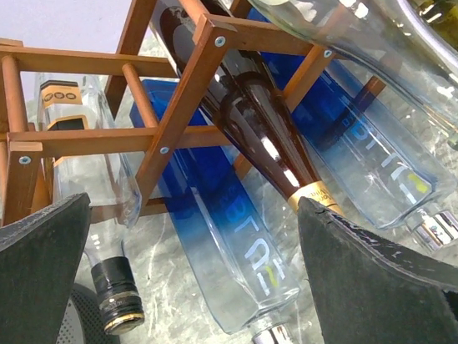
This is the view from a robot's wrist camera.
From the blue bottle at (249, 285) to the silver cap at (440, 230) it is 6 inches.
